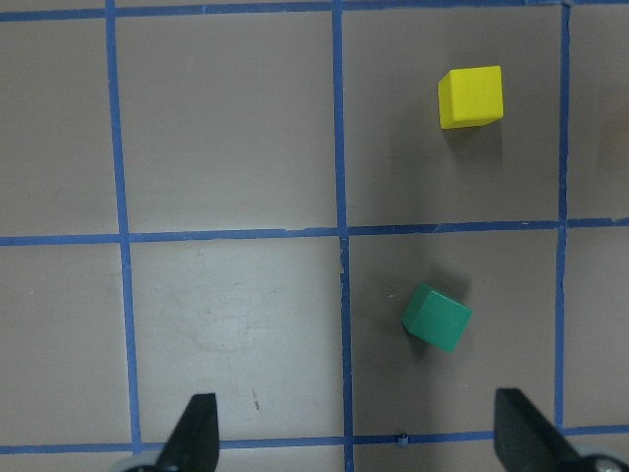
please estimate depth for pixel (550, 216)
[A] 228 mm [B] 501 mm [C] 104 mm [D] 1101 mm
[B] 501 mm

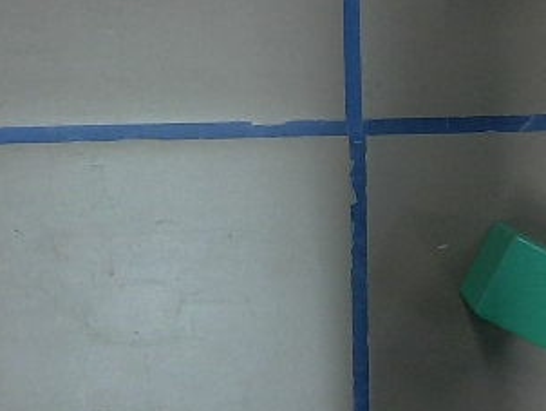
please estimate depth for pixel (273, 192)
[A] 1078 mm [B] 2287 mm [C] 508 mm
[C] 508 mm

